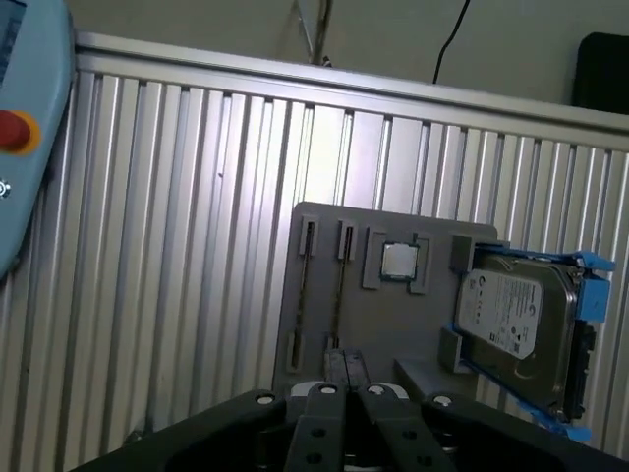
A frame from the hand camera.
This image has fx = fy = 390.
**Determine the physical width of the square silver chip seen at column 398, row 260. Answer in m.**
0.032 metres

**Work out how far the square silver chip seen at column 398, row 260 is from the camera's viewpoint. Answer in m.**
0.368 metres

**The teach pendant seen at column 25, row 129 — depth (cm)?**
31.8 centimetres

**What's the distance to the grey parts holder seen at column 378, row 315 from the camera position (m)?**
0.380 metres

